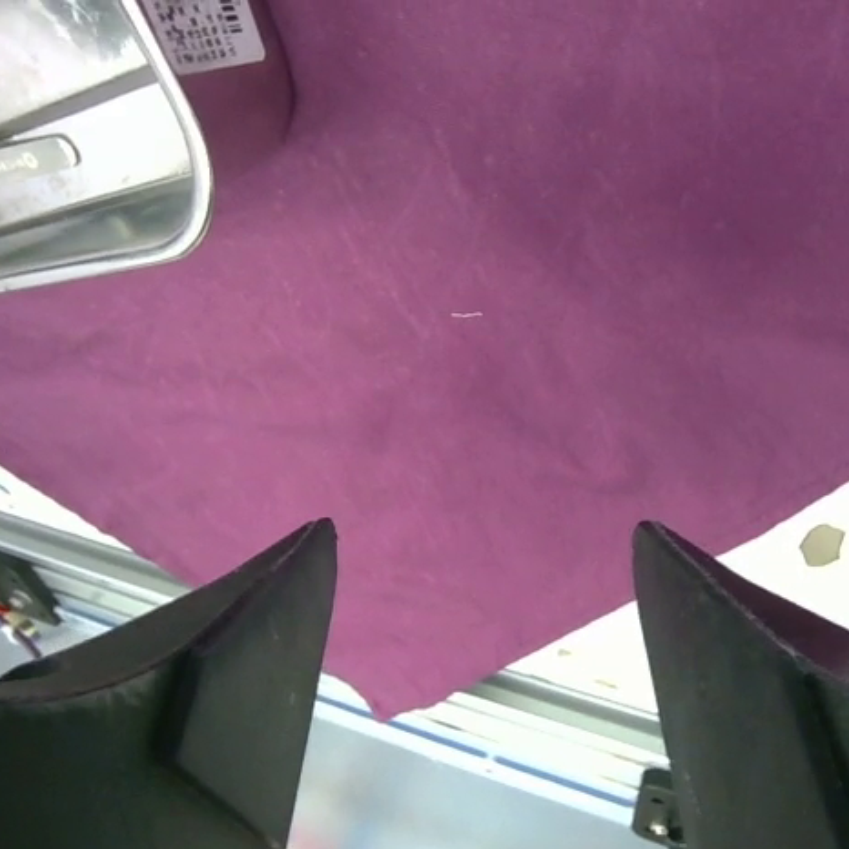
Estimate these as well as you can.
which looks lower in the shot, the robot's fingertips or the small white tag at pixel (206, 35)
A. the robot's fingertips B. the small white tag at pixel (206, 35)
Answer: A.
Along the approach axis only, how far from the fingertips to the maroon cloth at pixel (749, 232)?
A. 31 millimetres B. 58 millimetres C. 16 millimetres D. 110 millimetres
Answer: B.
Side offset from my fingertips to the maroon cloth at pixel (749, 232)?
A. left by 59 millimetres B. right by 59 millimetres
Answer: B.
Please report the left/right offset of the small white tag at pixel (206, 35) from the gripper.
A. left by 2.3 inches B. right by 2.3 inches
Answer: A.
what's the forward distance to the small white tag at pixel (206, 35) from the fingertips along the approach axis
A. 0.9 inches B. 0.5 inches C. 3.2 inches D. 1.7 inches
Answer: C.
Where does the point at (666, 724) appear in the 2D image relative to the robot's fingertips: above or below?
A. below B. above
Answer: A.
